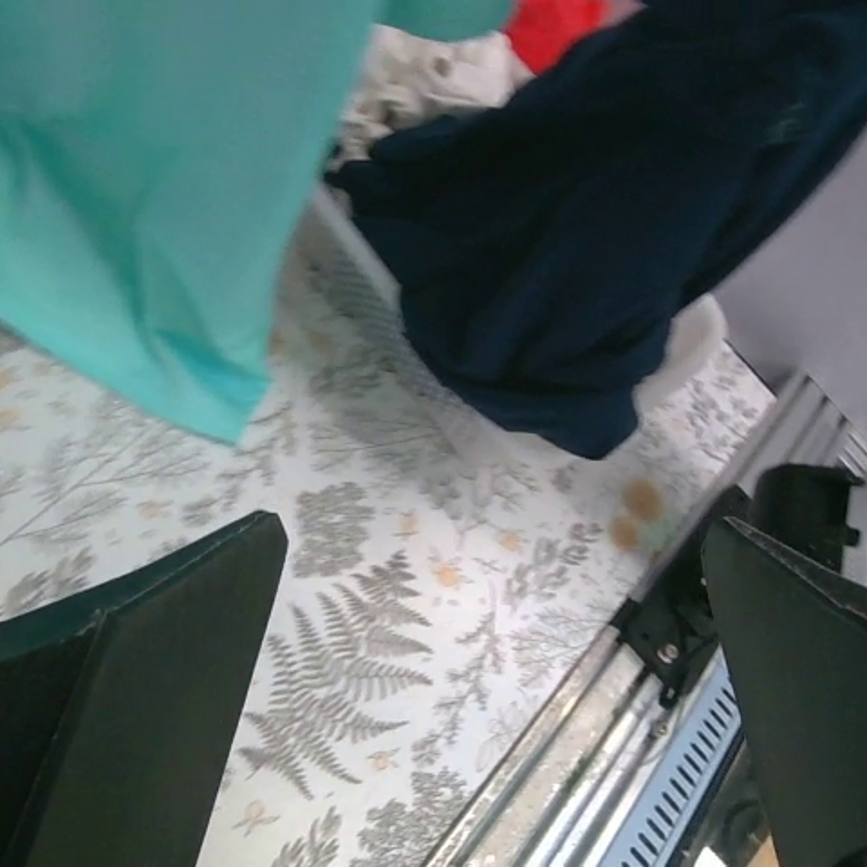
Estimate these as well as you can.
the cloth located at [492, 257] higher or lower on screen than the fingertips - higher
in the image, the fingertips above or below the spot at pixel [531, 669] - above
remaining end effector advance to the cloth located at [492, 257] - 279 mm
